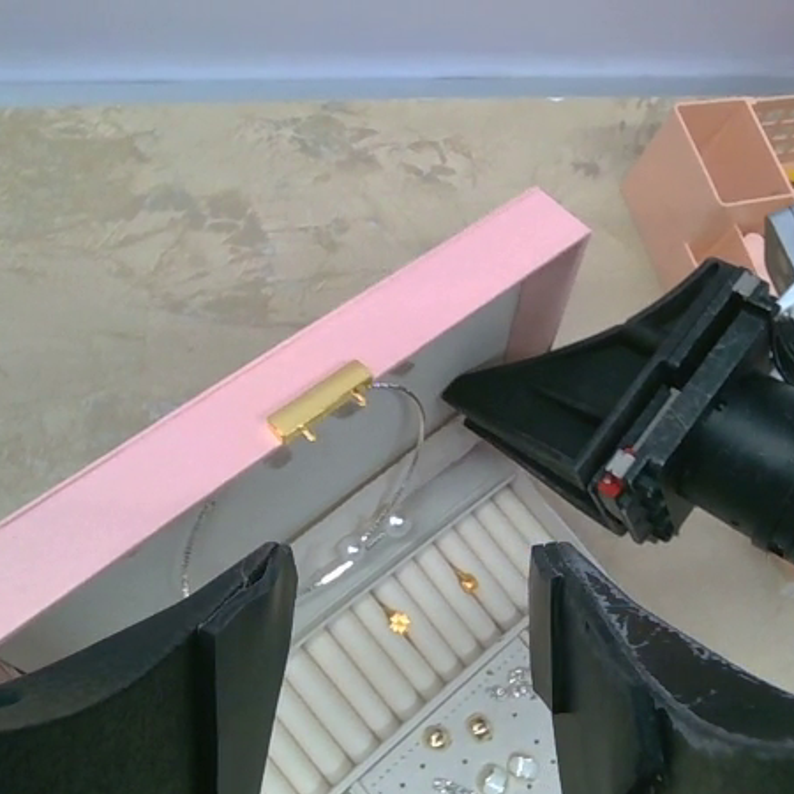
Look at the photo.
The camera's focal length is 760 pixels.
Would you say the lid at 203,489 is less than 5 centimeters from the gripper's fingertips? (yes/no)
No
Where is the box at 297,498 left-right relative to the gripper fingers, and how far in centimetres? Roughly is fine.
Left: 6 centimeters
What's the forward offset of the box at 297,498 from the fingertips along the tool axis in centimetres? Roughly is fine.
10 centimeters
